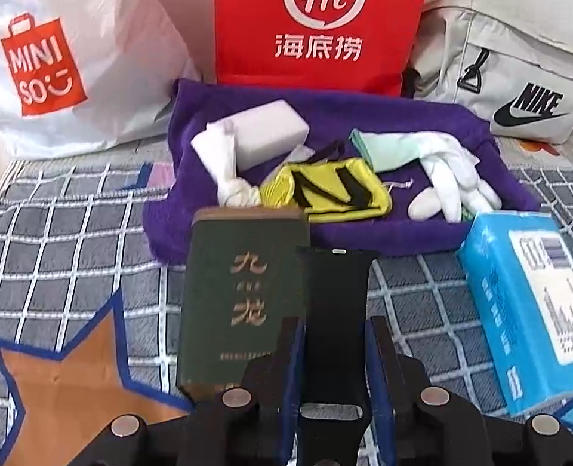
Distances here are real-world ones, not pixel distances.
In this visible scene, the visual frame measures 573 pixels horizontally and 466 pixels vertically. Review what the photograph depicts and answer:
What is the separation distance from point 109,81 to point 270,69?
18.2cm

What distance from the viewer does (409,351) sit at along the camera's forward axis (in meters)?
0.245

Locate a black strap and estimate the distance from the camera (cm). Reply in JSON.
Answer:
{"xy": [336, 303], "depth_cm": 12.5}

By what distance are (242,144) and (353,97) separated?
15.8 centimetres

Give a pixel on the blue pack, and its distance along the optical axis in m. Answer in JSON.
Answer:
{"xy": [536, 309], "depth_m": 0.207}

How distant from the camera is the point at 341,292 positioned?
0.416ft

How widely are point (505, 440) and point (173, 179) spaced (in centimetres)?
34.1

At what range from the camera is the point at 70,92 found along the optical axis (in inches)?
11.03

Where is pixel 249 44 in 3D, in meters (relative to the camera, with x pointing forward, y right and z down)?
(0.363, -0.046, -0.205)

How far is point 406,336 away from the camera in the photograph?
10.12 inches

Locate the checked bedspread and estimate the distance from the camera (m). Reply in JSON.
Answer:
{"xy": [71, 238], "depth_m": 0.294}

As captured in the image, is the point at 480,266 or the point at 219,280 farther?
the point at 480,266

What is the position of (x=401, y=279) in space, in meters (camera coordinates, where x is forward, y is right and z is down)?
(0.286, 0.093, 0.038)

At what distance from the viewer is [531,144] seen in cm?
45.3

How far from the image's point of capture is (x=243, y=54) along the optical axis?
37.3 centimetres

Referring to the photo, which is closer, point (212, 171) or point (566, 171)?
point (212, 171)

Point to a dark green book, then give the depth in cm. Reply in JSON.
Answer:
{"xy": [241, 297], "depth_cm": 20.2}

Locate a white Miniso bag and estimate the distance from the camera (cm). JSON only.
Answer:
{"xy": [65, 23], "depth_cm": 22.7}

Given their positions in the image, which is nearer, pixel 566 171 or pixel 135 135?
pixel 135 135

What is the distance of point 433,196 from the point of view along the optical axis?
0.331 metres

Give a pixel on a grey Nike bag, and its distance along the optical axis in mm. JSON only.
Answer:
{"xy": [513, 82], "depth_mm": 386}

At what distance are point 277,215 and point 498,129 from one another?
381mm

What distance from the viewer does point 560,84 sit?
0.389 meters
